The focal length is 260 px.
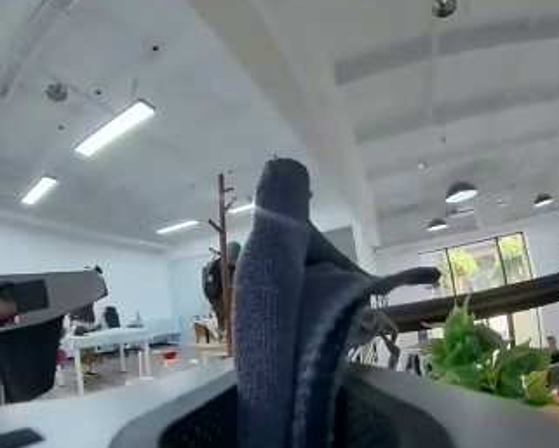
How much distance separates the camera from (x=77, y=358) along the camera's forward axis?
2532 mm

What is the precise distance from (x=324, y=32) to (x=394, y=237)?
4879 millimetres

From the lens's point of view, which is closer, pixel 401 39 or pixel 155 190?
pixel 401 39

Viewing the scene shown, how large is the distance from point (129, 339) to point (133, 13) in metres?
3.84

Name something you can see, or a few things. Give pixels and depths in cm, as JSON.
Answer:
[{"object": "dark blue cloth", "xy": [288, 311], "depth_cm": 8.2}]

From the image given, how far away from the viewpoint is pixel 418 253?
5720 millimetres

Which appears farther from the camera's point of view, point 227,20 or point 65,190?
point 65,190

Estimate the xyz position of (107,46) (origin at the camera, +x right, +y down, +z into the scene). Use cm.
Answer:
(-176.5, -182.0, 213.4)

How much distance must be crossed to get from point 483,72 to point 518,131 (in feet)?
6.49

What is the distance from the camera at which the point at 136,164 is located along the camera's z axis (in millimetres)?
4152

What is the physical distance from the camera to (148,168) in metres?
4.31

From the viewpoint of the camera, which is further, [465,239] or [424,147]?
[465,239]

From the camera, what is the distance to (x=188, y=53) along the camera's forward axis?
2489mm

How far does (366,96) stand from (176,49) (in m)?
2.49

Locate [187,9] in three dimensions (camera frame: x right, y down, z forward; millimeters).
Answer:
(-870, -2010, 2016)

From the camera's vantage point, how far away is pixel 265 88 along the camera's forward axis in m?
1.33

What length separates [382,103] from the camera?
3.54m

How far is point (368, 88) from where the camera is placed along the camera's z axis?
3203 millimetres
